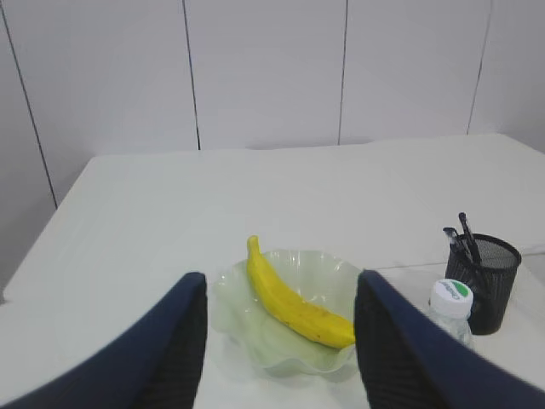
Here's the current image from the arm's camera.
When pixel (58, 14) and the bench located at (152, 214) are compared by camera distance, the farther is pixel (58, 14).
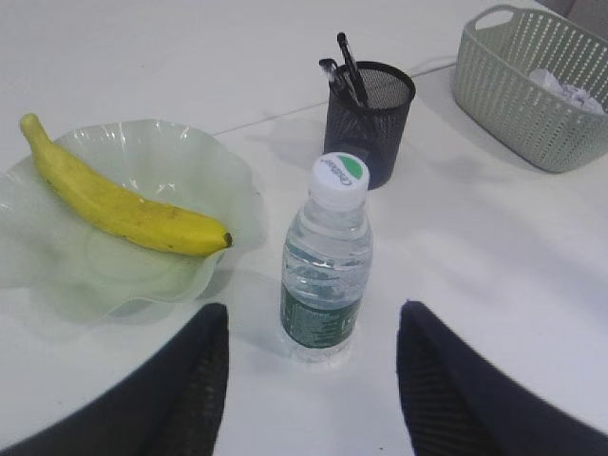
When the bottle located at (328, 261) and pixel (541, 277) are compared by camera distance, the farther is pixel (541, 277).
